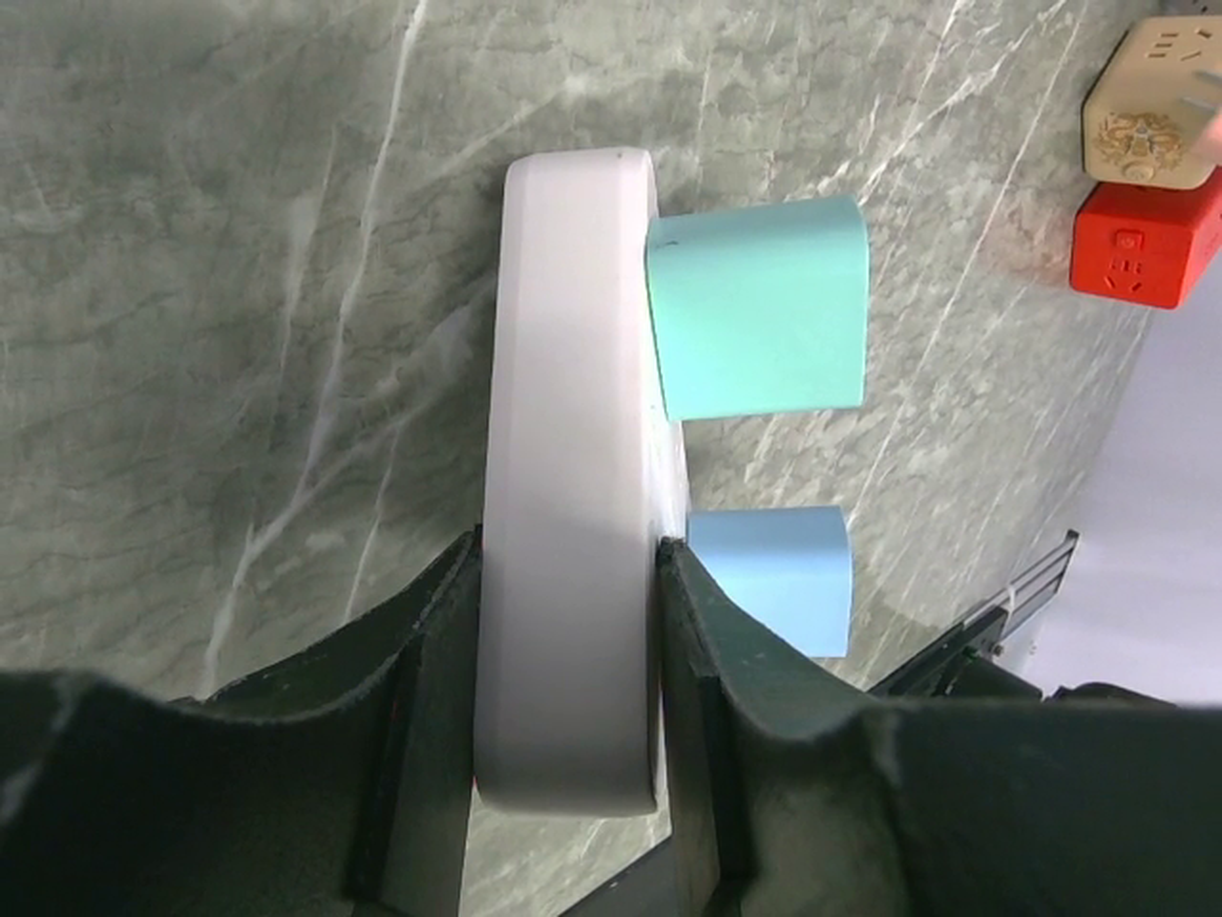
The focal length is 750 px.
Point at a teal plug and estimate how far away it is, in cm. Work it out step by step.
Position in the image: (757, 287)
Endpoints: (652, 317), (867, 300)
Apparent size = √((867 - 652)² + (317 - 300)²) = 216 px
True size ≈ 4.1 cm
Distance from the camera = focal length · true size / apparent size = 750 · 4.1 / 216 = 14.2 cm
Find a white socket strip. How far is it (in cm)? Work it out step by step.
Position in the image: (587, 469)
Endpoints: (567, 813), (608, 149)
Apparent size = √((608 - 567)² + (813 - 149)²) = 665 px
True size ≈ 12.5 cm
Distance from the camera = focal length · true size / apparent size = 750 · 12.5 / 665 = 14.1 cm
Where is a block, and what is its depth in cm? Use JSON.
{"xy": [783, 562], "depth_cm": 19.5}
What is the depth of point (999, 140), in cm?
33.0
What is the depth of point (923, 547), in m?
0.460
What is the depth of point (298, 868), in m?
0.060
